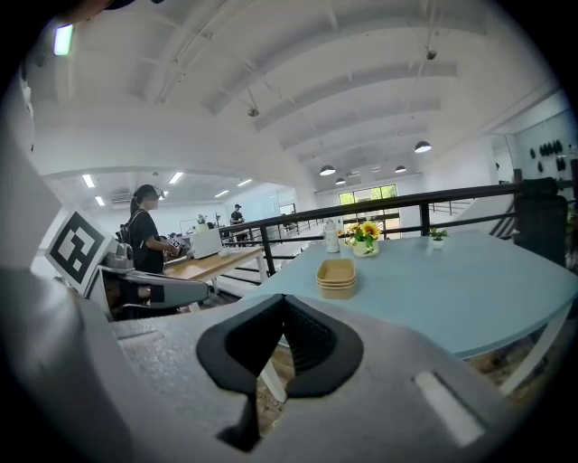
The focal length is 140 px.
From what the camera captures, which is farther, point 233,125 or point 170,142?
point 233,125

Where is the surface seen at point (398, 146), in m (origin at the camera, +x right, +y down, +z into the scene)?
(4.307, -3.097, 3.743)

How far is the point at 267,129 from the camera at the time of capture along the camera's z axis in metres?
3.51

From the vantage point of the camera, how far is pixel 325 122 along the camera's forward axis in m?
3.31

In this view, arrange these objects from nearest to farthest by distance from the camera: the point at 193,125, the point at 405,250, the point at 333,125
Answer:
the point at 405,250 → the point at 193,125 → the point at 333,125

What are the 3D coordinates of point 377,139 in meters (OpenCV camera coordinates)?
(3.239, -3.117, 3.681)

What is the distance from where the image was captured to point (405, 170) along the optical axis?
4.29 m

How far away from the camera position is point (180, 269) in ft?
2.98

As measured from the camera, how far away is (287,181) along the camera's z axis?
4.82m

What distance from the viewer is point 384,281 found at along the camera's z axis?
1.218 ft

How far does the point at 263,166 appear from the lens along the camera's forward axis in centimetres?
376.6

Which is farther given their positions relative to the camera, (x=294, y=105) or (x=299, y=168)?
(x=299, y=168)

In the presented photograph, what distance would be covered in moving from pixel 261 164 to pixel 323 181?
3626 millimetres

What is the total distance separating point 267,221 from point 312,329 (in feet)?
4.24

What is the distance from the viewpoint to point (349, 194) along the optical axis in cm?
583.2

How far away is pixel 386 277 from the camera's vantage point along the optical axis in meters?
0.39

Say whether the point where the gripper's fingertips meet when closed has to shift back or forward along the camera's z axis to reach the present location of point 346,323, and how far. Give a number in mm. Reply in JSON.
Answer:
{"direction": "back", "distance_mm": 47}

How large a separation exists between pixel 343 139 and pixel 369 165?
1.95 m

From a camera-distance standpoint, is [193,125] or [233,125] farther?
[233,125]

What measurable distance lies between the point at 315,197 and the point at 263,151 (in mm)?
3635

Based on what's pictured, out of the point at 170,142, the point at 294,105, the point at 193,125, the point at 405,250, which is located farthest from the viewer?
the point at 294,105

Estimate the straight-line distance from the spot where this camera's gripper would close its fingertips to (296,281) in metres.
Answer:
0.44

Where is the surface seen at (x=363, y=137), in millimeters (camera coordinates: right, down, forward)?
(2742, -3146, 3772)

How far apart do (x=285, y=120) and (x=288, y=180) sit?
6.705 feet

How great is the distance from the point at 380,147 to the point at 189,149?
600.4 cm

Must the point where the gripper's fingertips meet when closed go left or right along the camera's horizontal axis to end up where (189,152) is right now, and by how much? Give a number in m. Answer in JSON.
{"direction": "left", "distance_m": 1.742}

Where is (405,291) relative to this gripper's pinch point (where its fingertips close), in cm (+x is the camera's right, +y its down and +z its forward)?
(35.2, 12.0, 18.3)
